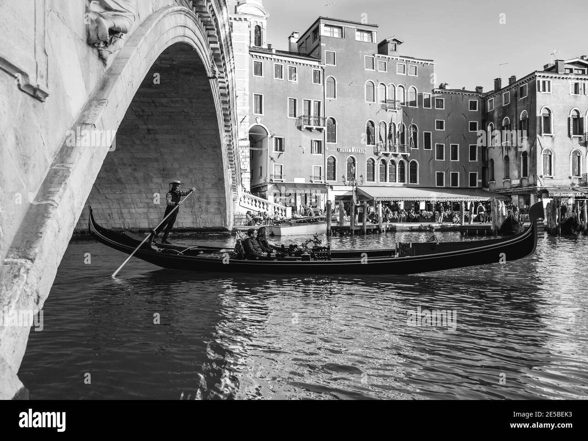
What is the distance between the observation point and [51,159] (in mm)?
3236

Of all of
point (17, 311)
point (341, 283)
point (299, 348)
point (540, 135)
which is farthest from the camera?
point (540, 135)

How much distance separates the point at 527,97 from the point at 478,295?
79.7 feet

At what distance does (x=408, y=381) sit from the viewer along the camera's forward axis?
3.55 meters

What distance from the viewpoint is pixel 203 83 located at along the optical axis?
11.0 metres

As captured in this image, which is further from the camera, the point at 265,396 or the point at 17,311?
the point at 265,396

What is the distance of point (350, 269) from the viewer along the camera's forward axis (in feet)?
26.9

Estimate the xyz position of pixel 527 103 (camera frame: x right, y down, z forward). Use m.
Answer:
(13.60, -6.82, 27.00)

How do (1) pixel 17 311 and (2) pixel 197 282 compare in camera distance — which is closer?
(1) pixel 17 311

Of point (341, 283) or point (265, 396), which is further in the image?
point (341, 283)

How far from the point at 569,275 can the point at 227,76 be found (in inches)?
378

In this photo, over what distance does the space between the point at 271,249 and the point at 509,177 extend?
2373 cm

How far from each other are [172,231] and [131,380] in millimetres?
14774

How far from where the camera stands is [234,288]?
7515 mm

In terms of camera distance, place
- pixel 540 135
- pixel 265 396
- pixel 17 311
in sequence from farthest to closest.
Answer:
pixel 540 135 > pixel 265 396 > pixel 17 311

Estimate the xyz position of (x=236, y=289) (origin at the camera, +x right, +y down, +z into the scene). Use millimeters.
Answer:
(-904, 1098, 7359)

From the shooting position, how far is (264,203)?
70.8 ft

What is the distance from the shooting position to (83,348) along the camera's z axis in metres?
4.37

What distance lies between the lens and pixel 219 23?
1040 centimetres

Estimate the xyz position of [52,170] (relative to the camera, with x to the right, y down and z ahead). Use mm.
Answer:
(-1660, -341, 3207)

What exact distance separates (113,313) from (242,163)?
1767cm

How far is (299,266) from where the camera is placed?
8.16 m

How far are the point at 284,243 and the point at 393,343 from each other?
1062cm
